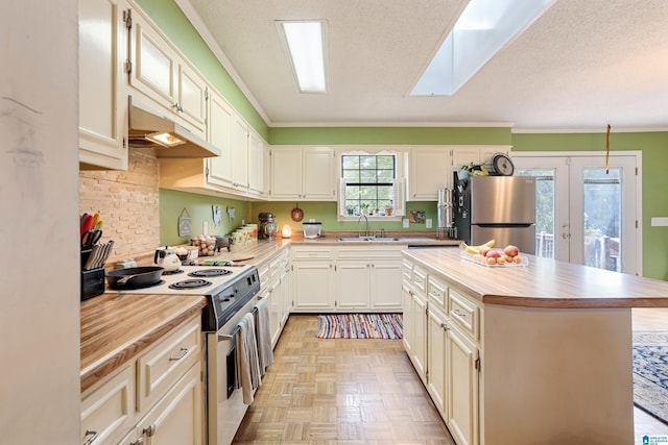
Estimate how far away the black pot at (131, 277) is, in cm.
135.3
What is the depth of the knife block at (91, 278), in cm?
121.4
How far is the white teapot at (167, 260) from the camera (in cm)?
175.9
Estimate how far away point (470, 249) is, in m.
2.174
